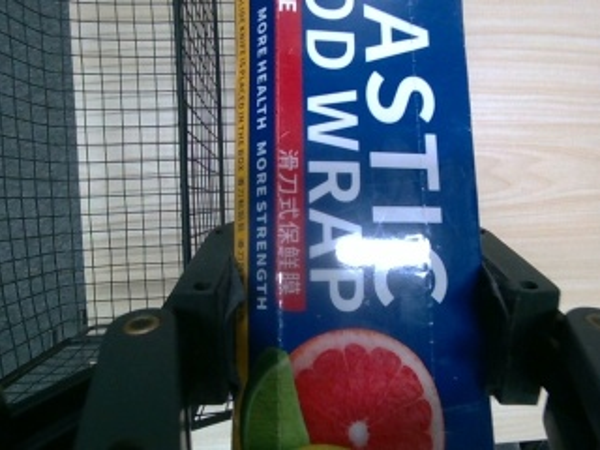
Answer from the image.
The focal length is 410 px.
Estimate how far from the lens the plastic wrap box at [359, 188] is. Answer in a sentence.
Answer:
From the lens, the plastic wrap box at [359, 188] is about 8.0 cm away.
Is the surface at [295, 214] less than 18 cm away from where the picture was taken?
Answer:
yes
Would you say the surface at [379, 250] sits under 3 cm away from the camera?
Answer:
no
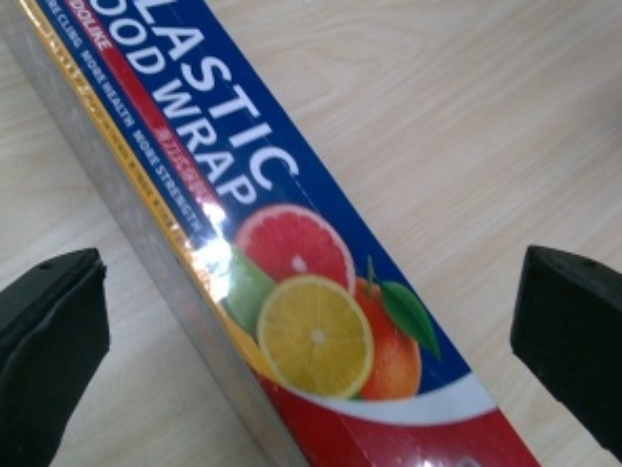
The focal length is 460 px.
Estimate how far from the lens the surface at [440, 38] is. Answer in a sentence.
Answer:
From the lens, the surface at [440, 38] is about 24.4 cm away.
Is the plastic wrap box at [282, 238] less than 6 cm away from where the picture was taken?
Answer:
no
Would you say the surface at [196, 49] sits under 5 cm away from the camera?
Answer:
no
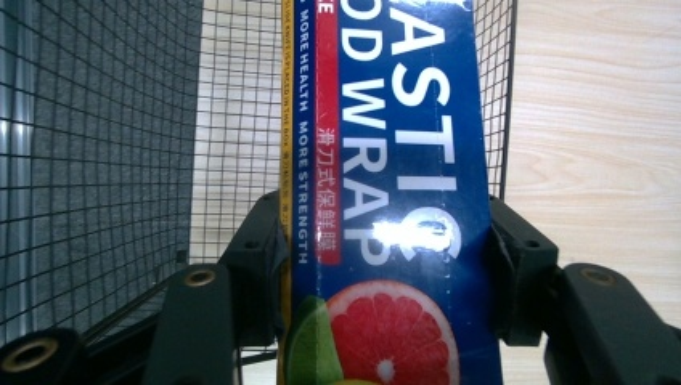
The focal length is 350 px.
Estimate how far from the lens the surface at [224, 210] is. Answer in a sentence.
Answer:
From the lens, the surface at [224, 210] is about 35.0 cm away.
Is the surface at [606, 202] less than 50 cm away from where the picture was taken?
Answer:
yes
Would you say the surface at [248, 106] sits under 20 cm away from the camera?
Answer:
no
